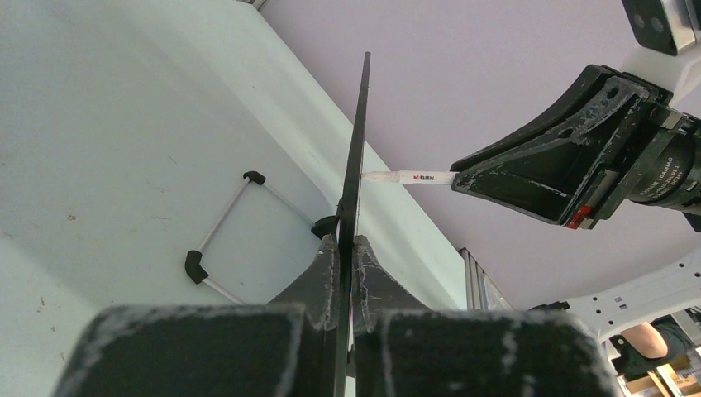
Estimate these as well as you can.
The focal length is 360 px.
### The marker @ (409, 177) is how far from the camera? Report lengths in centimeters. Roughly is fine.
27 cm

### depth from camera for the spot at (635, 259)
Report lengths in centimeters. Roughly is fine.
77 cm

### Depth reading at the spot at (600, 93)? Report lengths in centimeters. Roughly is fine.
23 cm

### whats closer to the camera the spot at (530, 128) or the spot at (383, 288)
the spot at (383, 288)

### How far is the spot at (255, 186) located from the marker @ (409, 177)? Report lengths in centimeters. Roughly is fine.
19 cm

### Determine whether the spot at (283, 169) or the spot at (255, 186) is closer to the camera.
the spot at (255, 186)

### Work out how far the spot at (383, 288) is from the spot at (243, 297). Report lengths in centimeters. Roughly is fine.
24 cm

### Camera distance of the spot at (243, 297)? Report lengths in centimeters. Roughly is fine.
29 cm

